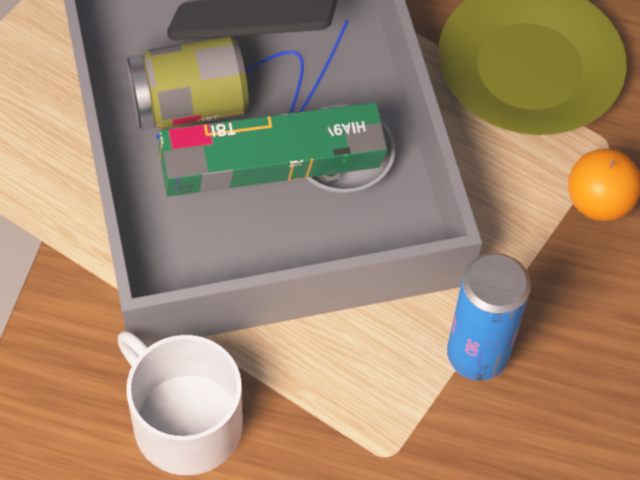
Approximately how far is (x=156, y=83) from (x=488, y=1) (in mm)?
341

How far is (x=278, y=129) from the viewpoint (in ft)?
4.441

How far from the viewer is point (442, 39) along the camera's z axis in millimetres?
1475

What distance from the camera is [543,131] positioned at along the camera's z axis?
1.429 meters

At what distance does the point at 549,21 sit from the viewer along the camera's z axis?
150.5 cm

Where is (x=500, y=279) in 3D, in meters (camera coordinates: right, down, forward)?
(0.140, 0.031, 1.222)

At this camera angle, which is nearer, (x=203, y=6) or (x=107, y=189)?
(x=107, y=189)

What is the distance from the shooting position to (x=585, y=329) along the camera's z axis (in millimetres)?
1353

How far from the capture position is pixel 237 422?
4.125ft

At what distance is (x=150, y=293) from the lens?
1.355 m

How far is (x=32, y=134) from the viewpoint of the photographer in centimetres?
143.4

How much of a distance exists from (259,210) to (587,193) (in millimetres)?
287

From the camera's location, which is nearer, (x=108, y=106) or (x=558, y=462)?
(x=558, y=462)

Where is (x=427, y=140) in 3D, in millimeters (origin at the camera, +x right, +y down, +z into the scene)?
(95, -88, 1397)

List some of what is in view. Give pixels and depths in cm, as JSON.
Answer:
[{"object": "plate", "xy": [532, 63], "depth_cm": 148.3}, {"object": "jar", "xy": [188, 83], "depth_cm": 137.9}]

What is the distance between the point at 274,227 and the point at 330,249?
0.054m

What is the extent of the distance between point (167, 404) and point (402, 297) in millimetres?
222
